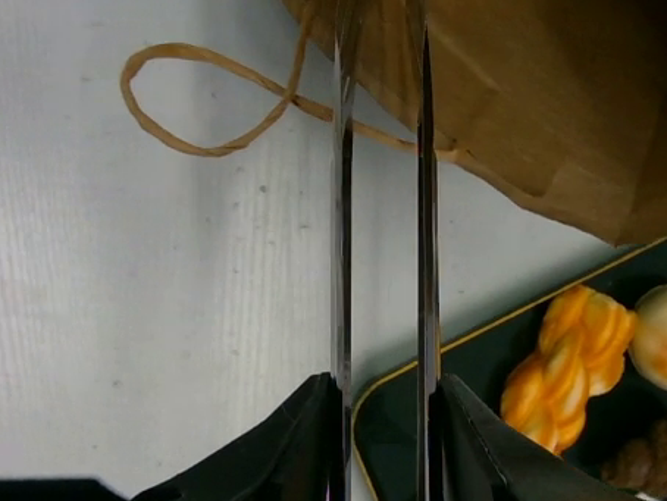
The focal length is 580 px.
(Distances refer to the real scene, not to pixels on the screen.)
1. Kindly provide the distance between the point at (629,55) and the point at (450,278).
Between the point at (629,55) and the point at (450,278), the distance is 151 mm.
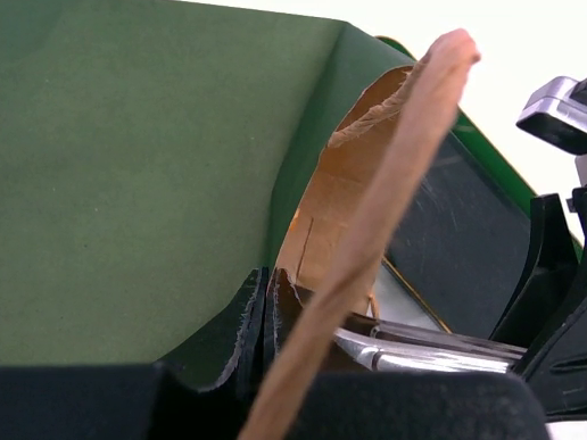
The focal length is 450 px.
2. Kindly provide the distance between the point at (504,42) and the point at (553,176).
Between the point at (504,42) and the point at (553,176), the distance is 175 mm.
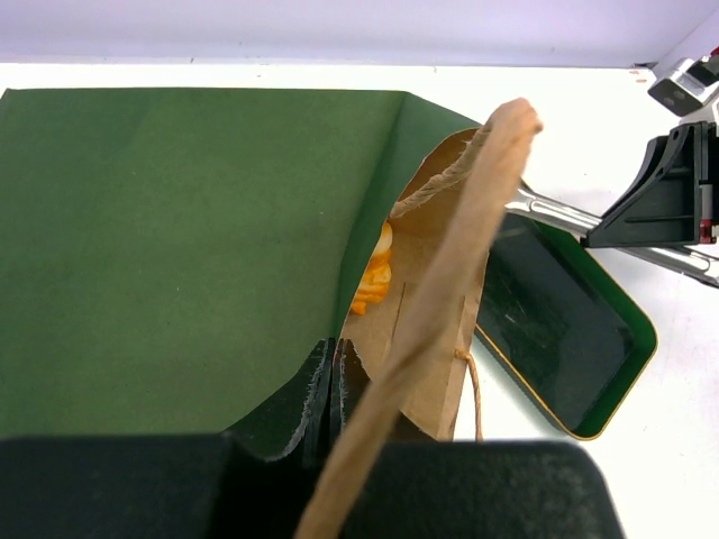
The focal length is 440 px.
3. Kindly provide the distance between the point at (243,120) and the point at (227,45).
Between the point at (243,120) and the point at (227,45), the distance is 345 mm.
